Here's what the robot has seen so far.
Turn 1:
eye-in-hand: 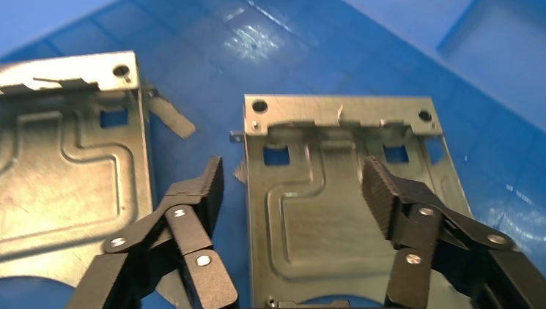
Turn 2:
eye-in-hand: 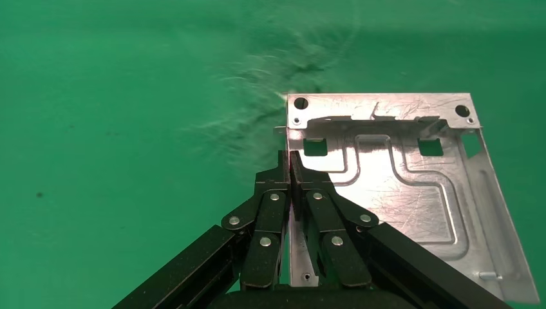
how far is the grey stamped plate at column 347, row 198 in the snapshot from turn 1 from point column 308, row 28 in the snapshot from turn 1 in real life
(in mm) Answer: It comes to 152mm.
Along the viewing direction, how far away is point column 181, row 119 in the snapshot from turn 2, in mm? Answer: Point column 181, row 119 in the snapshot from turn 2 sits about 166mm away.
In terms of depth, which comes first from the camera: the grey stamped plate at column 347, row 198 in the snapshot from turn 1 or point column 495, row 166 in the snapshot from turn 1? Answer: The grey stamped plate at column 347, row 198 in the snapshot from turn 1, by the look of it.
